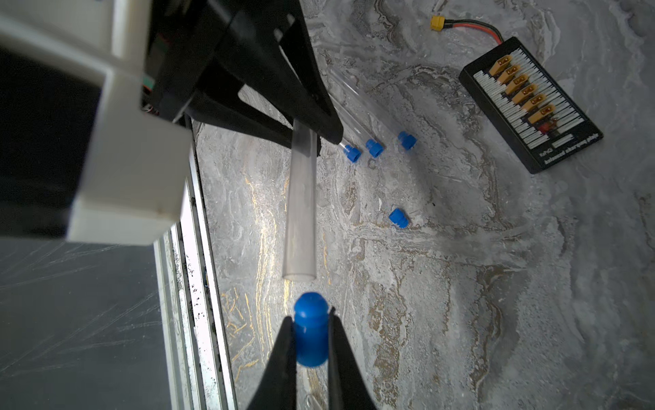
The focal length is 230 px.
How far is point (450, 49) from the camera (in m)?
0.309
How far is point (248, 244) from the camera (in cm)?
31.7
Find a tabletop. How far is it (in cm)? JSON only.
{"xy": [461, 283], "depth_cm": 26.0}
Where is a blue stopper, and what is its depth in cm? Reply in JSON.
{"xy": [311, 338], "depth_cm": 7.7}
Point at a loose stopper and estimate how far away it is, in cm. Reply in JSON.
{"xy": [399, 217], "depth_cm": 27.2}
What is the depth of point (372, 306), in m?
0.274
